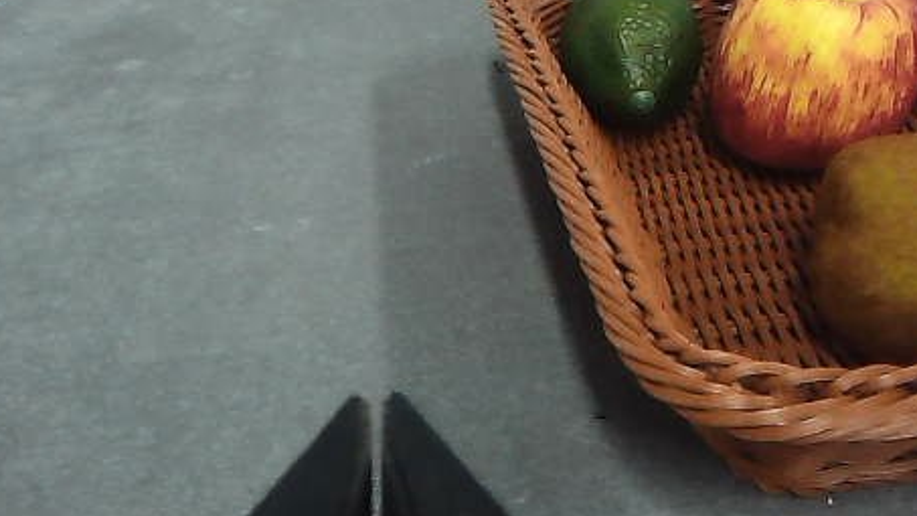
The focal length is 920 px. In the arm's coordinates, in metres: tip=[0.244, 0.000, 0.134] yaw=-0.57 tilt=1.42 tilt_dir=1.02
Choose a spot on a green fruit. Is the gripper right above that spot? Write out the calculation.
Green fruit: pixel (630, 39)
Going straight down, the gripper lands: below the picture
Error right in the picture ≈ 0.092 m
Error up in the picture ≈ 0.246 m
Picture right, in the arm's axes = (cos(yaw), sin(yaw)) = (cos(-0.57), sin(-0.57)) = (0.842, -0.540)
Picture up, in the arm's axes = (-sin(yaw), cos(yaw)) = (0.540, 0.842)
Move = error right × picture right + error up × picture up = 0.092 × (0.842, -0.540) + 0.246 × (0.540, 0.842) = (0.210, 0.157) m
New position = tip + move = (0.244, 0.000) + (0.210, 0.157) = (0.454, 0.157) m
Length of the move = √(0.210² + 0.157²) = 0.262 m
Lined up (within 0.02 m)? 0.262 ≥ 0.02, so no
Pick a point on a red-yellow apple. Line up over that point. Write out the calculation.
Red-yellow apple: pixel (822, 43)
Going straight down, the gripper lands: below the picture
Error right in the picture ≈ 0.141 m
Error up in the picture ≈ 0.195 m
Picture right, in the arm's axes = (cos(yaw), sin(yaw)) = (cos(-0.57), sin(-0.57)) = (0.842, -0.540)
Picture up, in the arm's axes = (-sin(yaw), cos(yaw)) = (0.540, 0.842)
Move = error right × picture right + error up × picture up = 0.141 × (0.842, -0.540) + 0.195 × (0.540, 0.842) = (0.224, 0.088) m
New position = tip + move = (0.244, 0.000) + (0.224, 0.088) = (0.468, 0.088) m
Length of the move = √(0.224² + 0.088²) = 0.241 m
Lined up already (within 0.02 m)? 0.241 ≥ 0.02, so no
